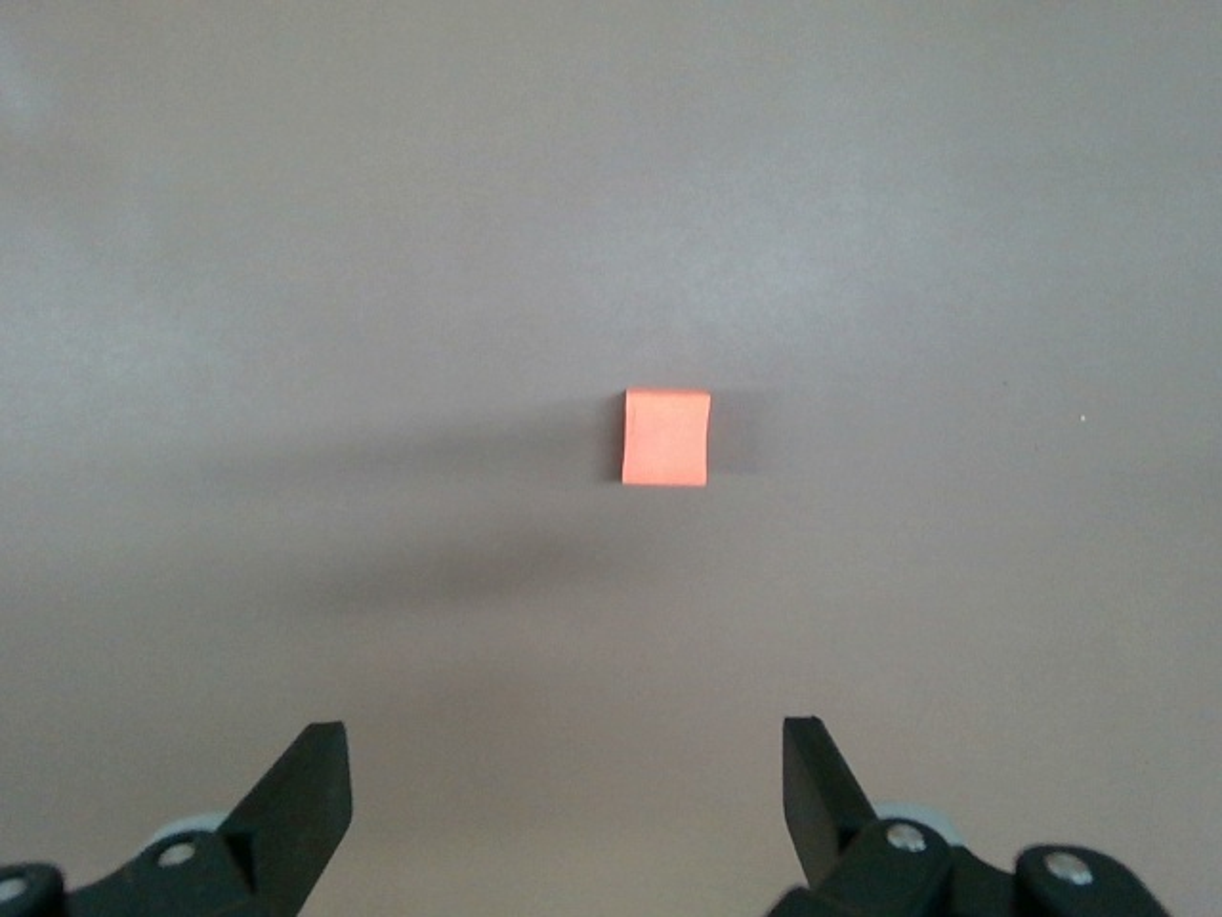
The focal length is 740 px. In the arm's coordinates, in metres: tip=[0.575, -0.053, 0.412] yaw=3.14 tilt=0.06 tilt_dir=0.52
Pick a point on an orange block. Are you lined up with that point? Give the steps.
Orange block: pixel (663, 421)
Where the gripper would land: (620, 471)
Gap right in the picture ~ 0.031 m
Gap up in the picture ~ 0.035 m
Picture right, in the arm's axes = (cos(yaw), sin(yaw)) = (cos(3.14), sin(3.14)) = (-1.000, 0.002)
Picture up, in the arm's axes = (-sin(yaw), cos(yaw)) = (-0.002, -1.000)
Move = gap right * picture right + gap up * picture up = 0.031 * (-1.000, 0.002) + 0.035 * (-0.002, -1.000) = (-0.031, -0.035) m
Target = tip + move = (0.575, -0.053) + (-0.031, -0.035) = (0.544, -0.088) m
Distance to move = sqrt((-0.031)**2 + (-0.035)**2) = 0.047 m
Lined up (within 0.02 m)? 0.047 >= 0.02, so no
